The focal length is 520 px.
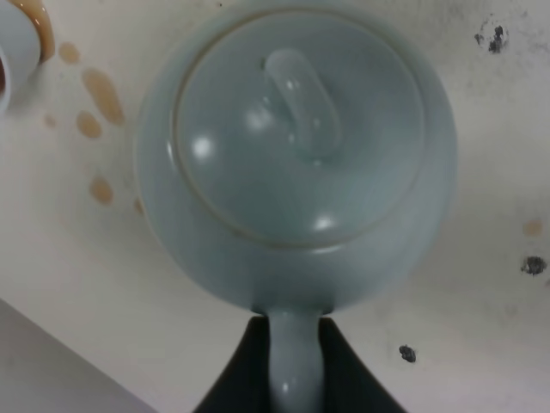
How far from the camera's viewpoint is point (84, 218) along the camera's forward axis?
30.5 cm

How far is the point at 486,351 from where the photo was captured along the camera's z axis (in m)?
0.261

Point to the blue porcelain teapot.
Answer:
(296, 146)

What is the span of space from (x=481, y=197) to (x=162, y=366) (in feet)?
0.796

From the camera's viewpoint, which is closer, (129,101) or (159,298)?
(129,101)

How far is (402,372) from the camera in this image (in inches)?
11.31

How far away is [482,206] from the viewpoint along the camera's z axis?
221 millimetres

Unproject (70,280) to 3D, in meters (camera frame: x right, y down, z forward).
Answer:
(-0.132, 0.049, 0.340)

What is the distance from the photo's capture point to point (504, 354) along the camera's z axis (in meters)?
0.258

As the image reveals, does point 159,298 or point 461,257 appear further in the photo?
point 159,298

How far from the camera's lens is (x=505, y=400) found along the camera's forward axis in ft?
0.899

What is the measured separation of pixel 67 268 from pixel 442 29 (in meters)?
0.261

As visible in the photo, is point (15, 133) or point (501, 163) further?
point (15, 133)

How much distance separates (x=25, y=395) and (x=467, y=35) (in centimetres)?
40.4

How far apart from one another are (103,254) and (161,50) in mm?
140

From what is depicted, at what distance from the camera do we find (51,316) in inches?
14.54

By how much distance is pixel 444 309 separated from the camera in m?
0.255

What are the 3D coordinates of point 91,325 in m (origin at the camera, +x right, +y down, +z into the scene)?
(-0.125, 0.082, 0.360)
